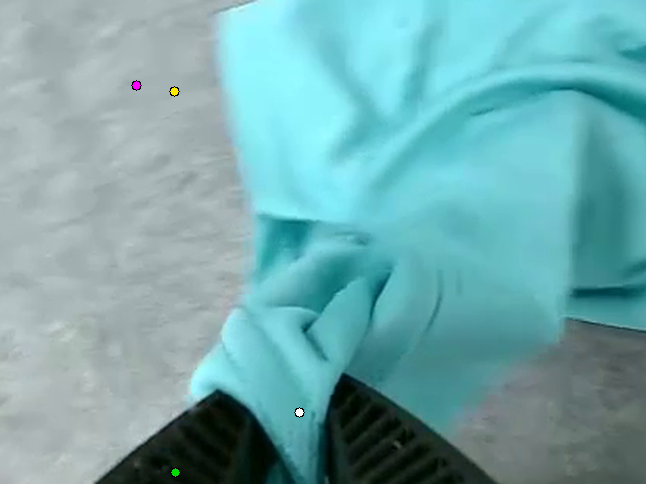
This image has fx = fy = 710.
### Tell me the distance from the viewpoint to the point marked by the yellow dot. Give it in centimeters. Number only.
32

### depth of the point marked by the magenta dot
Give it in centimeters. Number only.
32

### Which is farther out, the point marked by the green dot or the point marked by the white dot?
point marked by the white dot

